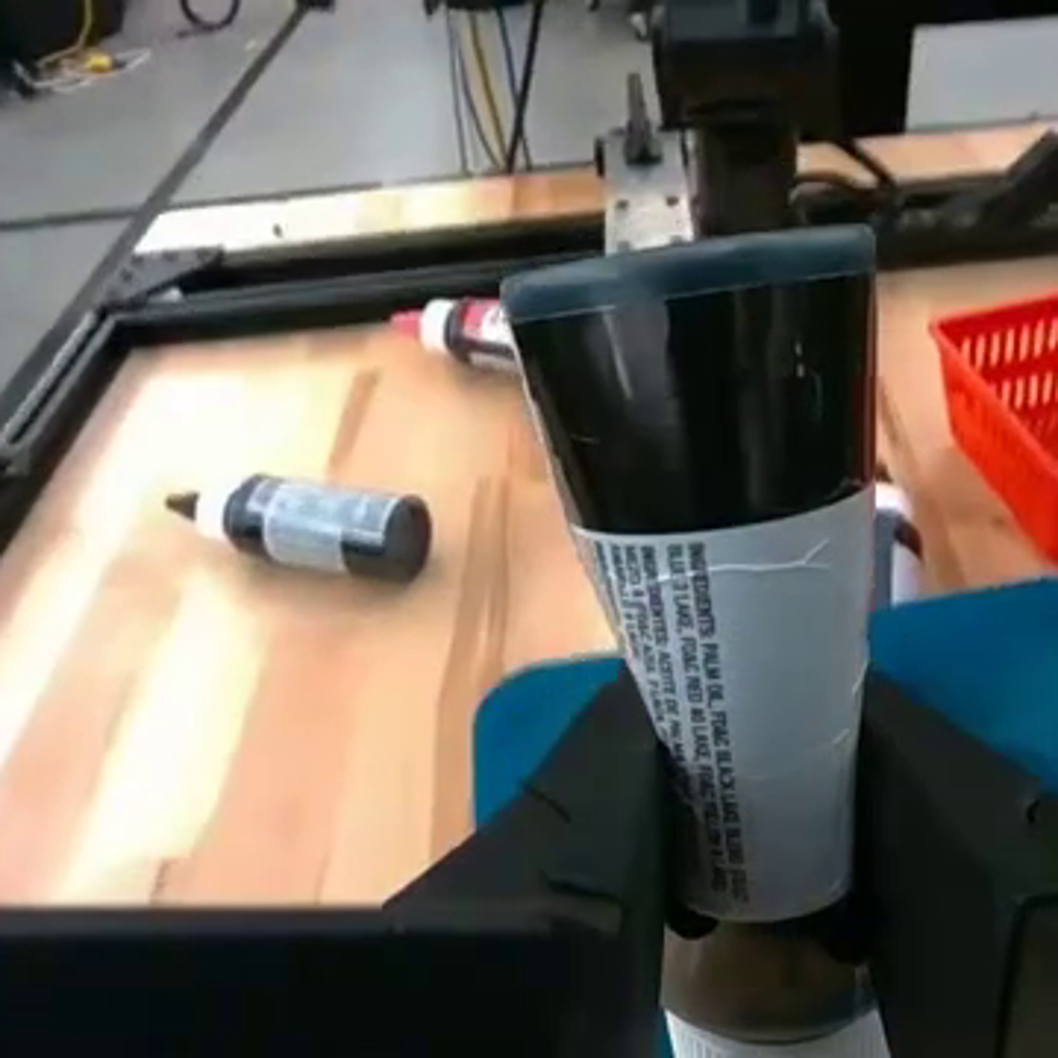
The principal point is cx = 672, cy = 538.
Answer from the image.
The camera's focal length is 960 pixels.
Give the 3D coordinates of the bottle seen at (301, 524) relative to the camera origin, in cm, with the axis convention x right, y down, z forward. Answer: (-14.9, -0.5, 38.1)
Suppose the camera sits at the origin with axes x right, y down, z forward. Where, in cm, is the white label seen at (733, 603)? Answer: (0.5, 0.5, 7.9)
